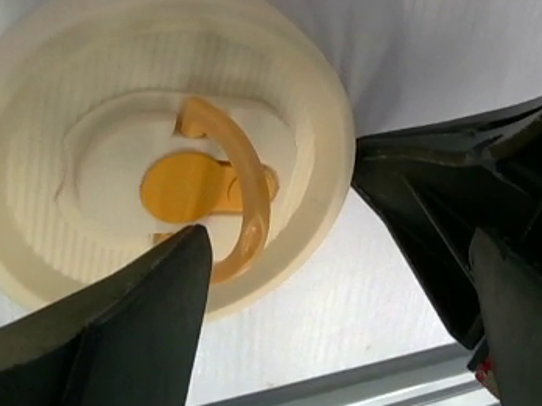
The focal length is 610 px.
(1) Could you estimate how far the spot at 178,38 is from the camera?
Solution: 0.165 m
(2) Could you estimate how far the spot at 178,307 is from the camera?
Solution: 0.126 m
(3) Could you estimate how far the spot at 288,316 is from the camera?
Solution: 0.258 m
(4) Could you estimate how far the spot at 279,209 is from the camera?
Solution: 0.205 m
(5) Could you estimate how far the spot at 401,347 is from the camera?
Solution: 0.300 m
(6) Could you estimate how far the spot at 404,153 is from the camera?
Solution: 0.178 m
